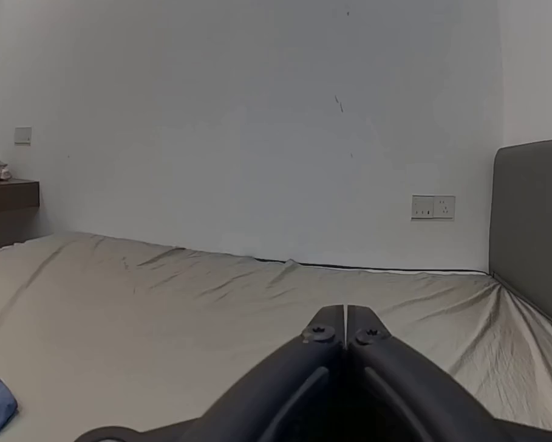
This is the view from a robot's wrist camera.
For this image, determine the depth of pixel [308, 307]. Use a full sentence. Measured from the camera, pixel [308, 307] is 958 millimetres away.
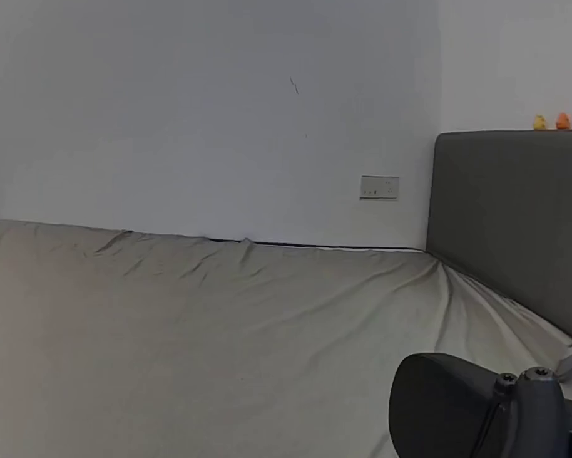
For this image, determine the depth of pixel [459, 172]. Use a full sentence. Measured from the camera, pixel [459, 172] is 1273 millimetres away.
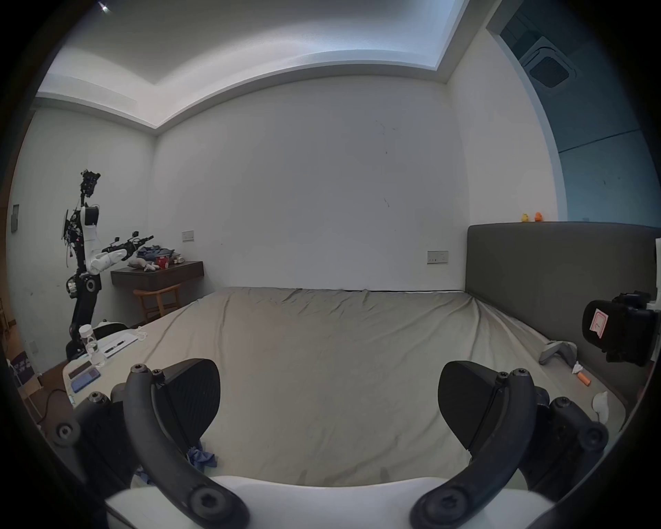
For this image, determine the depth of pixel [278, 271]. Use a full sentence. Measured from the camera, pixel [278, 271] is 1474 millimetres away.
